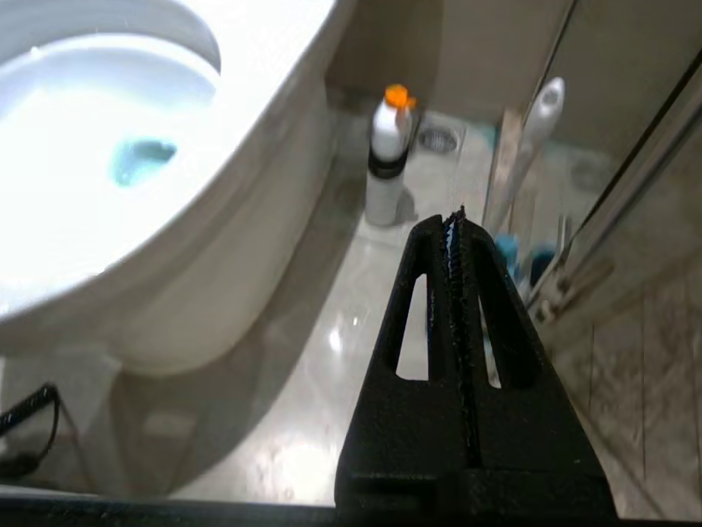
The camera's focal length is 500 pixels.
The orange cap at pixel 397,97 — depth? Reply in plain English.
Roughly 0.672 m.

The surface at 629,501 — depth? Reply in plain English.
Roughly 0.646 m.

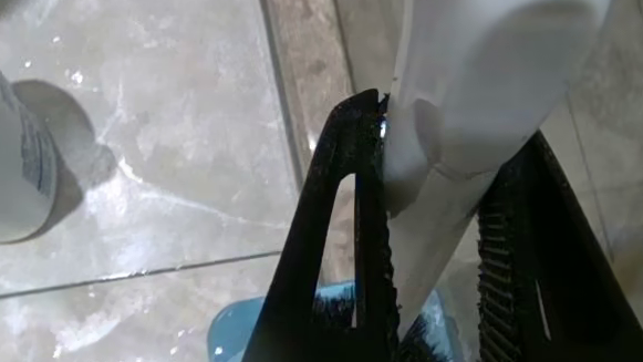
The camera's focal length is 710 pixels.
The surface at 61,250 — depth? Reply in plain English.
Roughly 0.465 m.

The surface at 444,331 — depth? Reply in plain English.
Roughly 0.301 m.

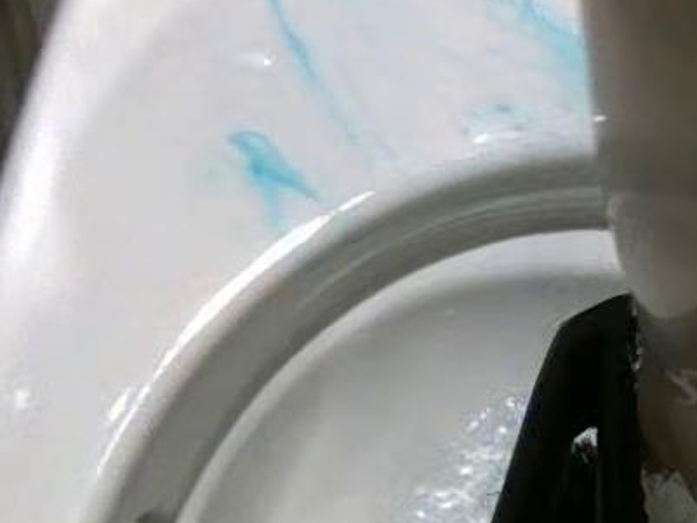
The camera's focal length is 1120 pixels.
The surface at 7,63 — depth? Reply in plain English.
Roughly 0.484 m.

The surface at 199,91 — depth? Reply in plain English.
Roughly 0.325 m.

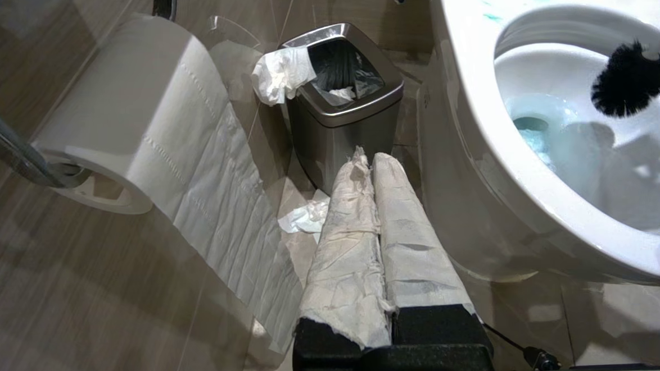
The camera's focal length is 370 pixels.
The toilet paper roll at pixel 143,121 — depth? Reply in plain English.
Roughly 0.201 m.

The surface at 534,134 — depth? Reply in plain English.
Roughly 0.683 m.

